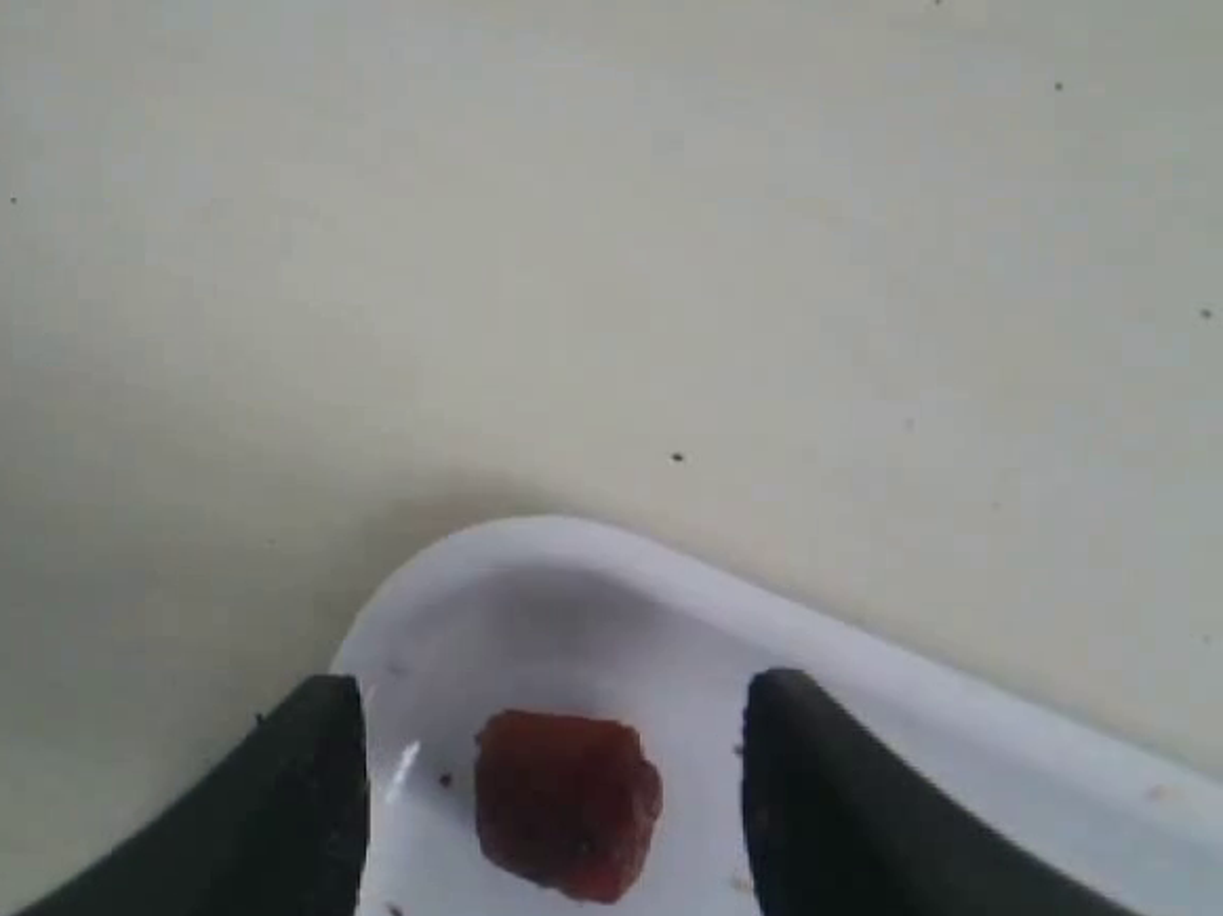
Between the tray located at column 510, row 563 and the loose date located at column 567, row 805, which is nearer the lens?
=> The loose date
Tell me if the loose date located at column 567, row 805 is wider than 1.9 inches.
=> No
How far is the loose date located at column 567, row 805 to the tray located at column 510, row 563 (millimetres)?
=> 35 millimetres
